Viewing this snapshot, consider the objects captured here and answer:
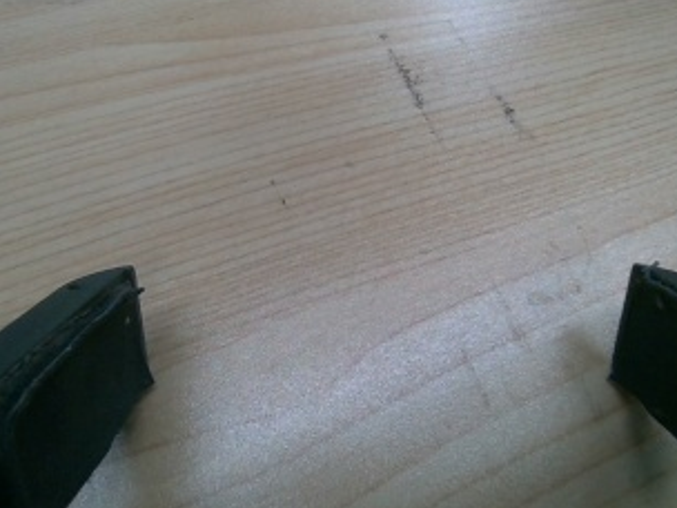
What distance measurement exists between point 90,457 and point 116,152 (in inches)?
3.11

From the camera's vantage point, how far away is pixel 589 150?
0.12 m

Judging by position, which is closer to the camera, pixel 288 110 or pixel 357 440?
pixel 357 440

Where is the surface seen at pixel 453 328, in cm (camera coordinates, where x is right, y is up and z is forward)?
(2.4, -1.6, 10.1)

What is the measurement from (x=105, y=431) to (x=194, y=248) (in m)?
0.05

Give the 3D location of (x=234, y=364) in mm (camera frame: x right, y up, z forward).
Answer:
(-21, -22, 98)

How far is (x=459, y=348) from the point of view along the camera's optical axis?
0.10 metres

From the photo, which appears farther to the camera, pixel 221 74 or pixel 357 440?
pixel 221 74

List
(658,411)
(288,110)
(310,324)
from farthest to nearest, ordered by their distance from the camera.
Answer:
(288,110)
(310,324)
(658,411)

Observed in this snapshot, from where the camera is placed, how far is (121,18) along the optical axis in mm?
145

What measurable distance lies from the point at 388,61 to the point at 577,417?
0.10m

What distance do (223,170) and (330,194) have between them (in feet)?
0.09

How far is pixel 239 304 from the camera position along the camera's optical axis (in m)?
0.10

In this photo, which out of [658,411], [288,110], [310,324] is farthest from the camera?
[288,110]

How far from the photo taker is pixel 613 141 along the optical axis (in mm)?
123

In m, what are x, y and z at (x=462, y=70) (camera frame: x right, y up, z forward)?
(0.034, 0.051, 0.134)

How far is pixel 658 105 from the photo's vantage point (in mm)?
128

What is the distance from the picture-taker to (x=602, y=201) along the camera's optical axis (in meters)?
0.12

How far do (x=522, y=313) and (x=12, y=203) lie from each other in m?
0.12

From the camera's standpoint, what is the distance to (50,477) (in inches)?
2.41

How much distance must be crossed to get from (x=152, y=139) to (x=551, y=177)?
100mm

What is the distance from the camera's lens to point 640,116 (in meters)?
0.13

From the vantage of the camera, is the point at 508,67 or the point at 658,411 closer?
the point at 658,411
